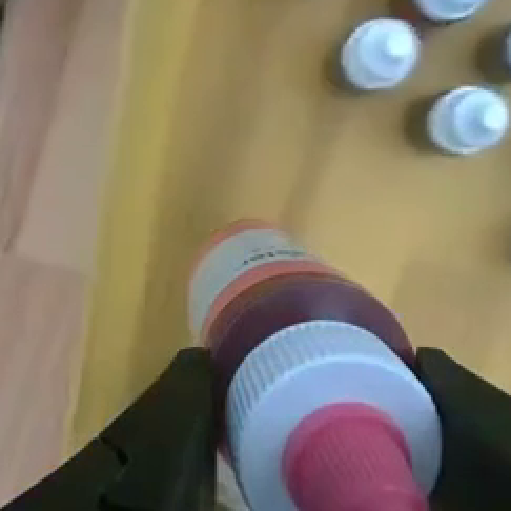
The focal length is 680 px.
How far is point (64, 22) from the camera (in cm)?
20.7
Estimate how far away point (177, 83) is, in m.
0.21
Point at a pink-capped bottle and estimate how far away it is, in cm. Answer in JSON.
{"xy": [331, 409], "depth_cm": 8.5}
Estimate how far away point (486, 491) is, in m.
0.07
